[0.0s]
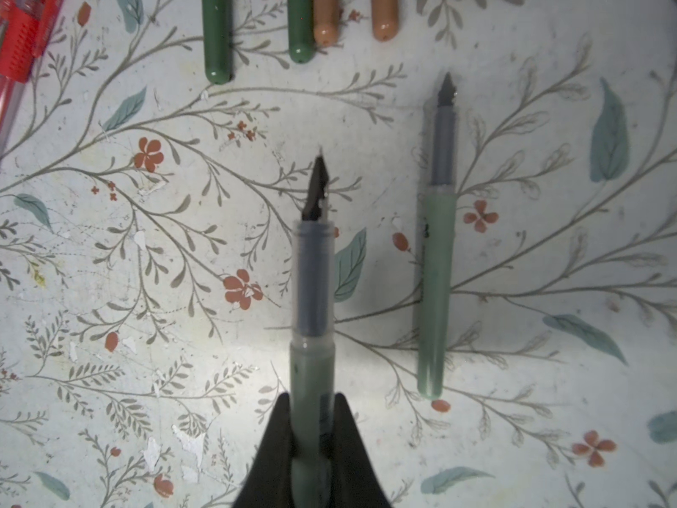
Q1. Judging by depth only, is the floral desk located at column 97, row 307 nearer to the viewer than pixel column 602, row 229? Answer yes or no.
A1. No

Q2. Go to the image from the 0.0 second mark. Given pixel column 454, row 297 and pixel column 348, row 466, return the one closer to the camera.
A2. Pixel column 348, row 466

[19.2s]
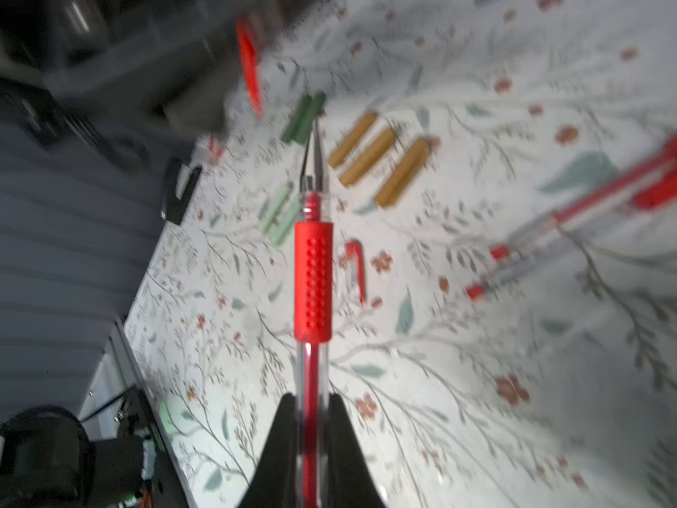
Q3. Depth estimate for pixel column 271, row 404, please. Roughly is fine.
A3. Approximately 25 cm

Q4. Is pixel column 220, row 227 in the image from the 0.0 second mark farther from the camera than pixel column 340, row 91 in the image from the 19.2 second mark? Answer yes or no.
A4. No

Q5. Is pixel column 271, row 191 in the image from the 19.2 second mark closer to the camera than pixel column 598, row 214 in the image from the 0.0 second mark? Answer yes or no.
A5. No

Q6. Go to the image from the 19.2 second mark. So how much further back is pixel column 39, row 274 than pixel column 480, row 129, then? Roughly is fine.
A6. Approximately 22 cm

